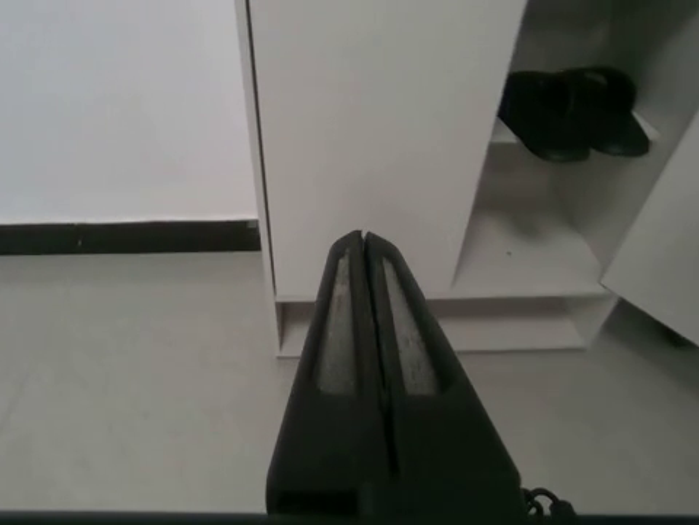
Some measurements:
[INFO] viewer distance to the floor seen at (79,394) (m): 0.61
[INFO] deeper object, the point at (590,493) vs the point at (698,384): point at (698,384)
[INFO] camera-to-point at (118,457) distance (m): 0.56
[INFO] larger camera distance the point at (99,183) or the point at (610,496): point at (99,183)
[INFO] sensor-to-point at (102,379) distance (m): 0.63
